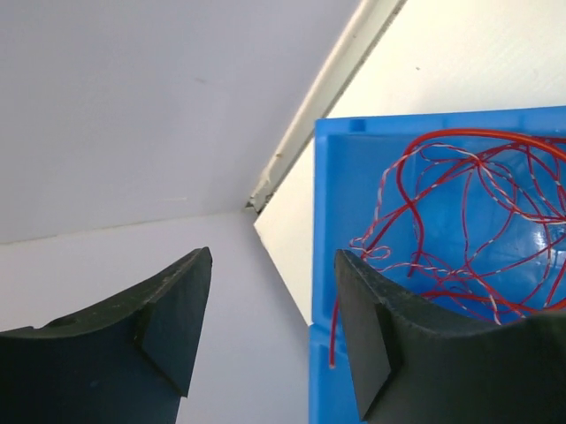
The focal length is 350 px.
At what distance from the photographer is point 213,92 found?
1.082 ft

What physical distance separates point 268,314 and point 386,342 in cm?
38.9

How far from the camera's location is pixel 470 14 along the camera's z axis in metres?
0.252

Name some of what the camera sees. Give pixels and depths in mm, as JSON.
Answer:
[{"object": "blue bin", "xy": [325, 230], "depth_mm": 241}]

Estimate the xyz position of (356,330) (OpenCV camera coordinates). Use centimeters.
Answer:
(2.2, 3.5, 10.5)

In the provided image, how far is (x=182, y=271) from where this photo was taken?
0.368ft

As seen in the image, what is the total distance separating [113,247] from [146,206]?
0.201ft

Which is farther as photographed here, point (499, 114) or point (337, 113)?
point (337, 113)

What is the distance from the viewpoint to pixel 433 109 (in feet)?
0.926

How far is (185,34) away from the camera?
26.8cm

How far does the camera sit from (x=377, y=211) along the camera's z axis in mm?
261

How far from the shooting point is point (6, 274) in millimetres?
339

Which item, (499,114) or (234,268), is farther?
(234,268)

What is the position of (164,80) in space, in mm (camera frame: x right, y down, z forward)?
(-104, -116, 293)

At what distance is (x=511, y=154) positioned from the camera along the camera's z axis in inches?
9.50

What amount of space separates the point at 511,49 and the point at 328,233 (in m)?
0.179

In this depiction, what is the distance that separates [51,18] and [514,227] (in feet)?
1.117

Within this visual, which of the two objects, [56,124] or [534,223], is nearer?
[534,223]
